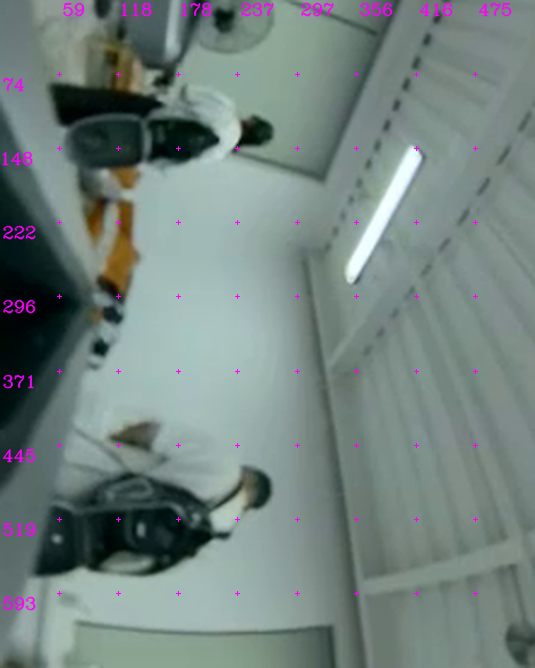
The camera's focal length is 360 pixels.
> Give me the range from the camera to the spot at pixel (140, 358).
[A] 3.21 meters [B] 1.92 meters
A
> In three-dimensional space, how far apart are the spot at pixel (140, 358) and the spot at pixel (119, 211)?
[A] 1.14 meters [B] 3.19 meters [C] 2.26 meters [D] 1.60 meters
D
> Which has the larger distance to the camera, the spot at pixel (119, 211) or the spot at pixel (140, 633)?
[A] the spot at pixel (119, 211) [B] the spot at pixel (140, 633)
A
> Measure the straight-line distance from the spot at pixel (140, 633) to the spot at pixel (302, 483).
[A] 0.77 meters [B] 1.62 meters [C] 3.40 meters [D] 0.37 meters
B
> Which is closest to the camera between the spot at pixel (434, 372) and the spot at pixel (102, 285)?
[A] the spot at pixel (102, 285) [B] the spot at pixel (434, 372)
B
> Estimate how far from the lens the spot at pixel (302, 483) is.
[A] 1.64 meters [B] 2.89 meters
B
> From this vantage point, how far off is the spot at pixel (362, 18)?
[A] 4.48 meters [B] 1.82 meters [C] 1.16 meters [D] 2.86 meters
D
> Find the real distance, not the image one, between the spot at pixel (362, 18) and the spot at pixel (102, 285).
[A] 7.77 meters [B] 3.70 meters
B
